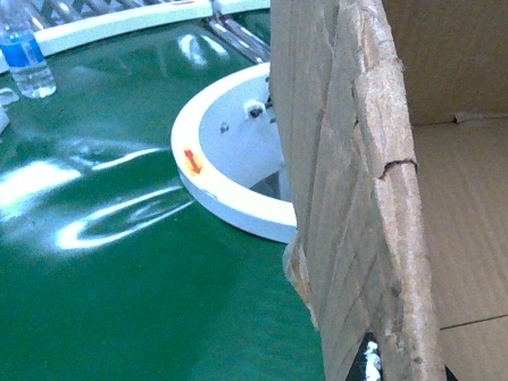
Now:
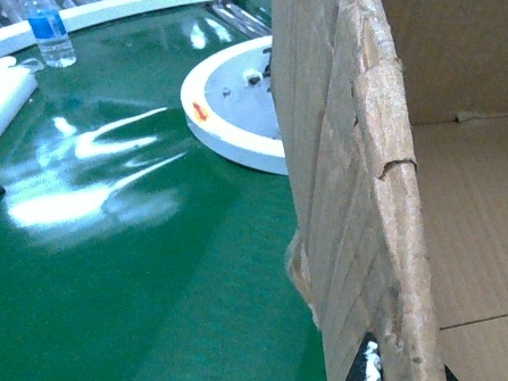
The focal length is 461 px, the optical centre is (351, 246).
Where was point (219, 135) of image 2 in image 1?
[216, 195]
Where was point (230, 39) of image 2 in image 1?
[229, 61]
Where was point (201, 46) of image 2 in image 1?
[197, 69]
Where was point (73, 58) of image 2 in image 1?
[52, 87]
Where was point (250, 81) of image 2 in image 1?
[251, 113]
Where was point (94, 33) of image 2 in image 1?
[78, 56]
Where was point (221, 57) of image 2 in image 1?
[218, 88]
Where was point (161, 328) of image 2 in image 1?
out of view
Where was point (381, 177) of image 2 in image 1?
moved
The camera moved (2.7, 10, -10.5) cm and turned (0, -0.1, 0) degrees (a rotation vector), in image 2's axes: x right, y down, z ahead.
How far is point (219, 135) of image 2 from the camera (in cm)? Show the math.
Same point in image 1: (216, 195)
Lens distortion: small
Without the rotation = (216, 195) rotated by (0, 0.1, 0) degrees = (217, 195)
Parallax in y = 195 - 135 = 60 px
Pixels from centre = 195 - 246 = -51 px
Depth = (focal length * move down - pixels from centre * move ahead) / parallax = (461 * 10 - (-51) * (-10.5)) / 60 = (4610 - 535.5) / 60 = 4074.5 / 60 = 67.9 cm
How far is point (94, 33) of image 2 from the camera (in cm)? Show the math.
Same point in image 1: (78, 56)
Lens distortion: small
Without the rotation = (78, 56) rotated by (0, 0.1, 0) degrees = (79, 56)
Parallax in y = 56 - 33 = 23 px
Pixels from centre = 56 - 246 = -190 px
Depth = (focal length * move down - pixels from centre * move ahead) / parallax = (461 * 10 - (-190) * (-10.5)) / 23 = (4610 - 1995) / 23 = 2615 / 23 = 113.7 cm
